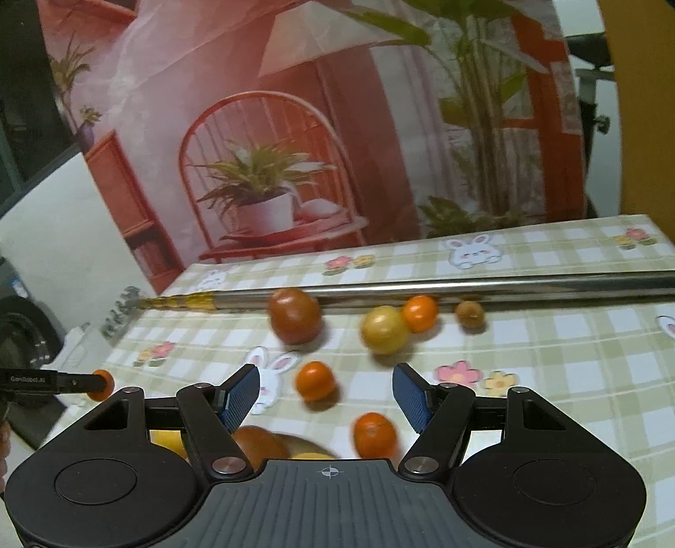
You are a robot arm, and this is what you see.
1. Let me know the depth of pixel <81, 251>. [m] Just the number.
1.100
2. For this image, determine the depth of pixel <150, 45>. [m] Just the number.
0.516
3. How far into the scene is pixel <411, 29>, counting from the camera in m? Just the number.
0.450
